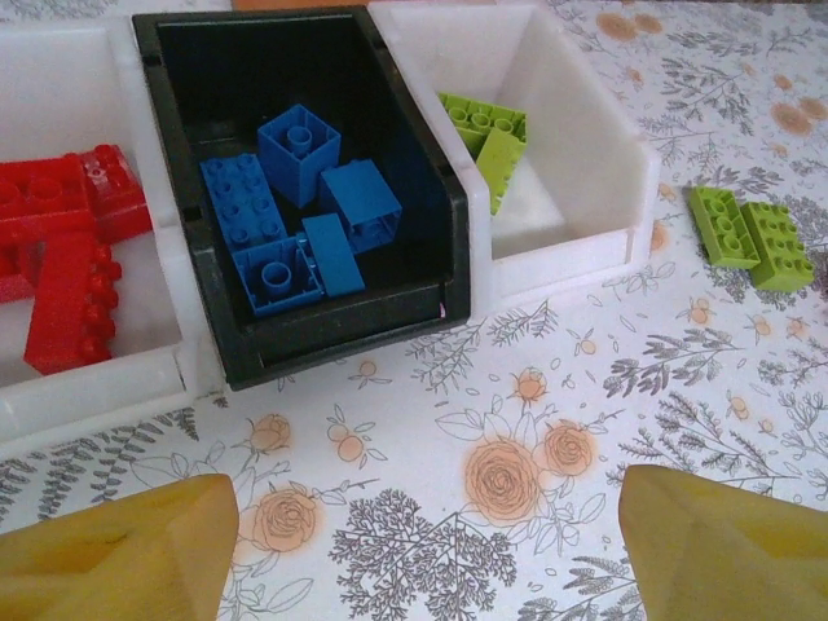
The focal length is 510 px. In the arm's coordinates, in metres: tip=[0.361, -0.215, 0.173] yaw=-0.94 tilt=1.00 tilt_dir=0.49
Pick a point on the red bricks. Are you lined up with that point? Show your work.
Red bricks: at (57, 246)
Where the gripper would land, going straight down: (351, 560)
Error right in the picture ≈ -0.146 m
Error up in the picture ≈ 0.124 m
Picture right, in the arm's axes = (cos(yaw), sin(yaw)) = (cos(-0.94), sin(-0.94)) = (0.590, -0.808)
Picture up, in the arm's axes = (-sin(yaw), cos(yaw)) = (0.808, 0.590)
Move = error right × picture right + error up × picture up = -0.146 × (0.590, -0.808) + 0.124 × (0.808, 0.590) = (0.014, 0.191) m
Target = tip + move = (0.361, -0.215) + (0.014, 0.191) = (0.375, -0.024) m
Length of the move = √(0.014² + 0.191²) = 0.192 m
Lined up (within 0.02 m)? 0.192 ≥ 0.02, so no
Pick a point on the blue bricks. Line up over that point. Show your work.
Blue bricks: at (295, 153)
Where the gripper would land, going straight down: (351, 560)
Error right in the picture ≈ -0.048 m
Error up in the picture ≈ 0.196 m
Picture right, in the arm's axes = (cos(yaw), sin(yaw)) = (cos(-0.94), sin(-0.94)) = (0.590, -0.808)
Picture up, in the arm's axes = (-sin(yaw), cos(yaw)) = (0.808, 0.590)
Move = error right × picture right + error up × picture up = -0.048 × (0.590, -0.808) + 0.196 × (0.808, 0.590) = (0.130, 0.154) m
Target = tip + move = (0.361, -0.215) + (0.130, 0.154) = (0.491, -0.061) m
Length of the move = √(0.130² + 0.154²) = 0.202 m
Lined up before moving (within 0.02 m)? 0.202 ≥ 0.02, so no
